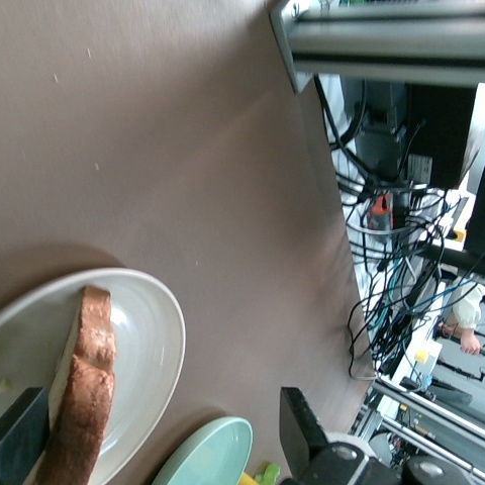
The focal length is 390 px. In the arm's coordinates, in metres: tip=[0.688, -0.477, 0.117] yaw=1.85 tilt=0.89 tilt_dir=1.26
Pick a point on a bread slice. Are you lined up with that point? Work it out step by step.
Bread slice: at (82, 388)
Spot straight below the gripper: (96, 336)
Offset right in the picture ≈ -0.023 m
Offset up in the picture ≈ 0.002 m
Picture right, in the arm's axes = (cos(yaw), sin(yaw)) = (cos(1.85), sin(1.85)) = (-0.276, 0.961)
Picture up, in the arm's axes = (-sin(yaw), cos(yaw)) = (-0.961, -0.276)
Move = offset right · picture right + offset up · picture up = -0.023 · (-0.276, 0.961) + 0.002 · (-0.961, -0.276) = (0.004, -0.023) m
New position = tip + move = (0.688, -0.477) + (0.004, -0.023) = (0.692, -0.500) m
Length of the move = √(0.004² + (-0.023)²) = 0.023 m
Lined up (within 0.02 m)? 0.023 ≥ 0.02, so no
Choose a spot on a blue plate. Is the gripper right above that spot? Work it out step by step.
Blue plate: at (212, 457)
Spot straight below the gripper: (96, 336)
Offset right in the picture ≈ 0.158 m
Offset up in the picture ≈ -0.357 m
Picture right, in the arm's axes = (cos(yaw), sin(yaw)) = (cos(1.85), sin(1.85)) = (-0.276, 0.961)
Picture up, in the arm's axes = (-sin(yaw), cos(yaw)) = (-0.961, -0.276)
Move = offset right · picture right + offset up · picture up = 0.158 · (-0.276, 0.961) + (-0.357) · (-0.961, -0.276) = (0.299, 0.250) m
New position = tip + move = (0.688, -0.477) + (0.299, 0.250) = (0.987, -0.227) m
Length of the move = √(0.299² + 0.250²) = 0.390 m
Lined up (within 0.02 m)? 0.390 ≥ 0.02, so no
